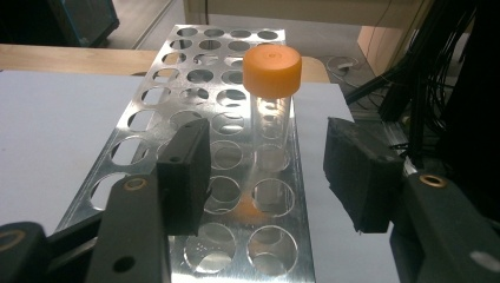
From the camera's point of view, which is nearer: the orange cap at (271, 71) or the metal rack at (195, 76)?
The orange cap
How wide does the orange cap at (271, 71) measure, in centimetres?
2.1 centimetres
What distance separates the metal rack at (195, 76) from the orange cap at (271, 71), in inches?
4.5 inches
